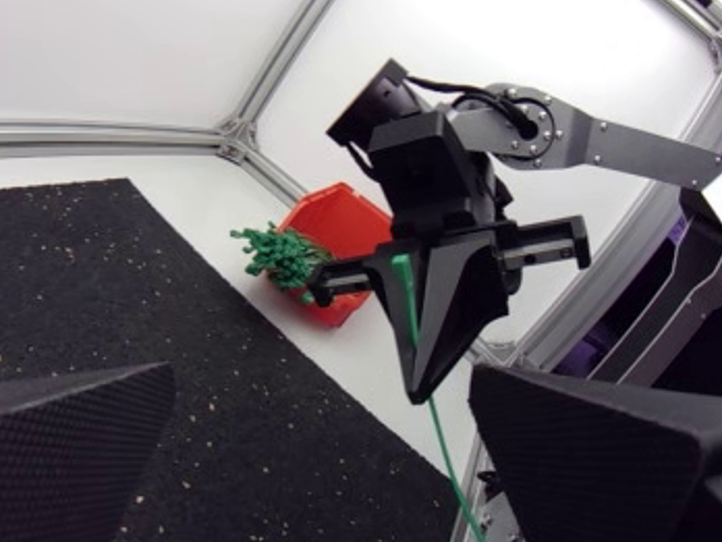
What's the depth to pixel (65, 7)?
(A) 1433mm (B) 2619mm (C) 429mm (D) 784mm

(C) 429mm

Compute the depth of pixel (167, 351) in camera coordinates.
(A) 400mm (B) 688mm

(A) 400mm

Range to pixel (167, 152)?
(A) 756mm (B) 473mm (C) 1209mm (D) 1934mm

(A) 756mm

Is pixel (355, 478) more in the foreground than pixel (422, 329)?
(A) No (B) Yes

(A) No

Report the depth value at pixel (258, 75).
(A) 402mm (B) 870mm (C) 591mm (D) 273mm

(B) 870mm

